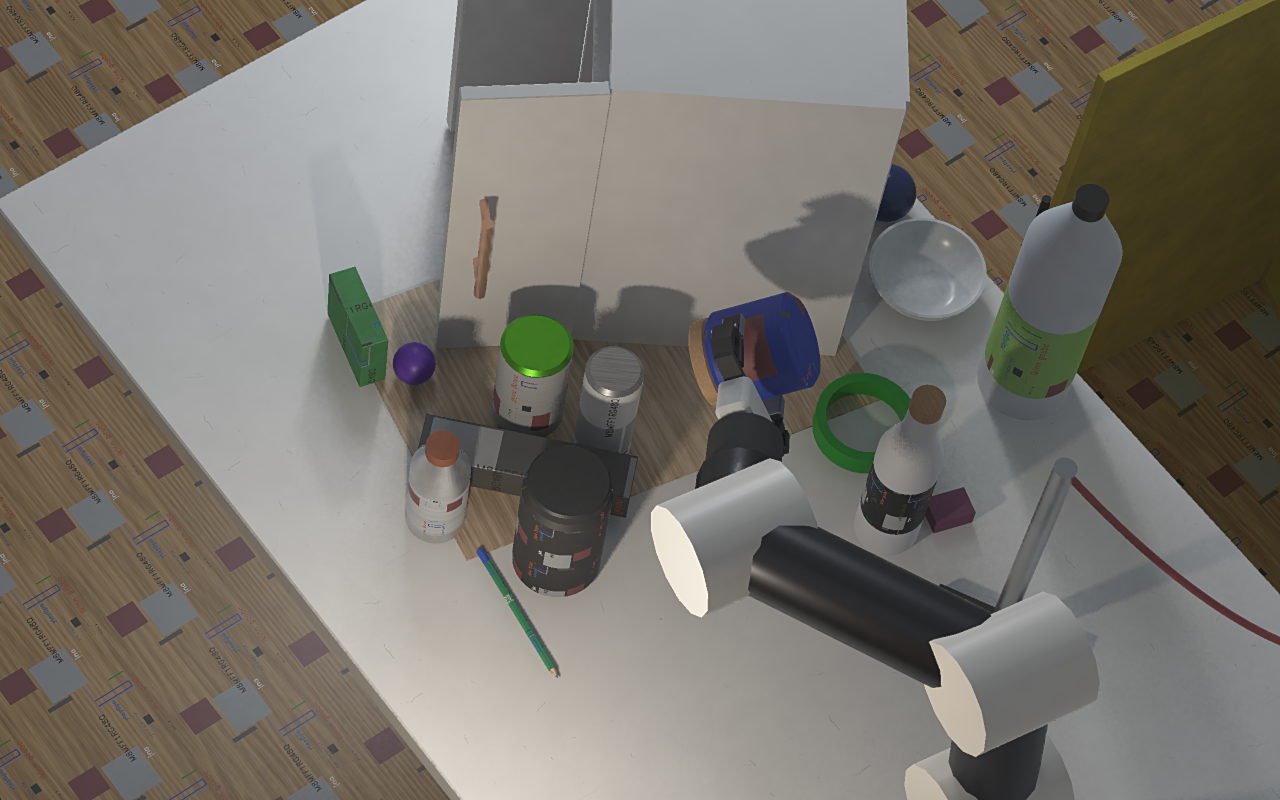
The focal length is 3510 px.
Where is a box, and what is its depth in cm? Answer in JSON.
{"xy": [357, 326], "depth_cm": 319.6}
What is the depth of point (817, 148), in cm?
302.1
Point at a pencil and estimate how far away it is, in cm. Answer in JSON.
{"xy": [517, 611], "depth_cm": 313.7}
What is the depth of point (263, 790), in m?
4.03
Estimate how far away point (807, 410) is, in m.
3.28
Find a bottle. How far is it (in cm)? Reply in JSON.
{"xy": [438, 489], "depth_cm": 308.9}
